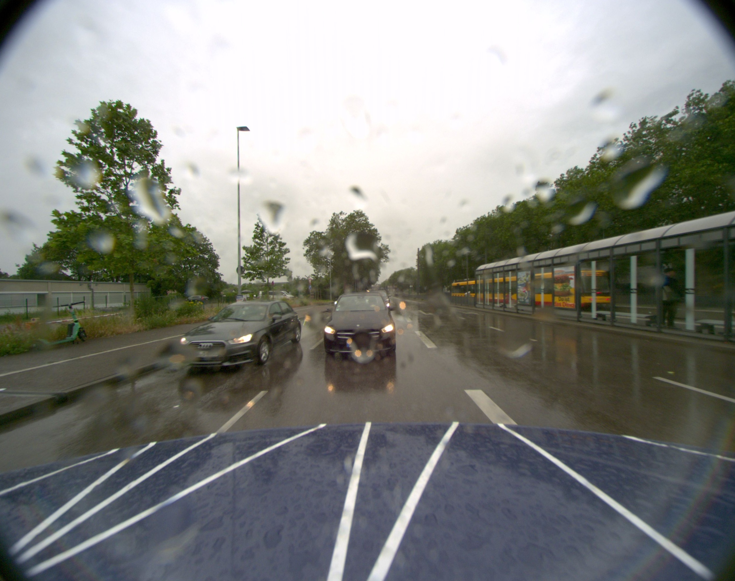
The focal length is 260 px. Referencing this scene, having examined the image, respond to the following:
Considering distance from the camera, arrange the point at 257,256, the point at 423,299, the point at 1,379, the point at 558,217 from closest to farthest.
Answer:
the point at 1,379 < the point at 257,256 < the point at 558,217 < the point at 423,299

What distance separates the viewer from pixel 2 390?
4388 millimetres

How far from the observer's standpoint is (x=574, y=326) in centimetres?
980

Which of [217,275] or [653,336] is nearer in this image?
[653,336]

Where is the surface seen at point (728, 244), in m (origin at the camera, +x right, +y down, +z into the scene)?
(8.22, -1.12, 5.91)

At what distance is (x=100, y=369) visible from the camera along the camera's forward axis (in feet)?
18.3

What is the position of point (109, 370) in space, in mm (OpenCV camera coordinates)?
(-5613, 1663, 5576)

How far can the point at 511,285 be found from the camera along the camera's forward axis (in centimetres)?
1498

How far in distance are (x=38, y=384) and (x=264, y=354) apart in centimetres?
382

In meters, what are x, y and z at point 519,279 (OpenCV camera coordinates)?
(8.18, -0.76, 14.05)

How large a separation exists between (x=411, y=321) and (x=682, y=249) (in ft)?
31.2

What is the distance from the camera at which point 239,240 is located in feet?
54.9

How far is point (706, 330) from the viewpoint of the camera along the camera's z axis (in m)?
6.65

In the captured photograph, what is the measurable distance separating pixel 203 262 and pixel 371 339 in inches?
2100

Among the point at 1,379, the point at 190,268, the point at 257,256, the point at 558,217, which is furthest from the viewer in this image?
the point at 190,268

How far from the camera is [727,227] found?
237 inches

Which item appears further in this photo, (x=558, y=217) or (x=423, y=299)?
(x=423, y=299)

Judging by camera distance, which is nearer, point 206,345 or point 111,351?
point 206,345

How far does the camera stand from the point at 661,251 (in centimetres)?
720

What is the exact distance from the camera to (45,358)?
250 inches

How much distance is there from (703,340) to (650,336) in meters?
1.30

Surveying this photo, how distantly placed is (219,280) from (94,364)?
2062 inches

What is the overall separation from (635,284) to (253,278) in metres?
23.2
